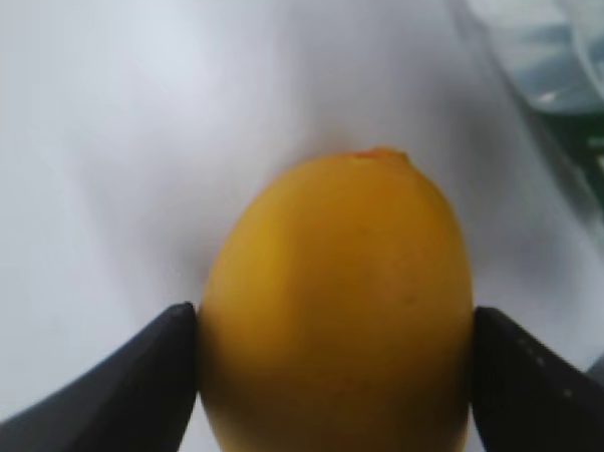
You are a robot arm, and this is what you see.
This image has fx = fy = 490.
Question: Lining up with the mango at pixel (336,320) — what's the left/right and up/down move for the gripper?
Answer: 0.000 meters to the right / 0.024 meters up

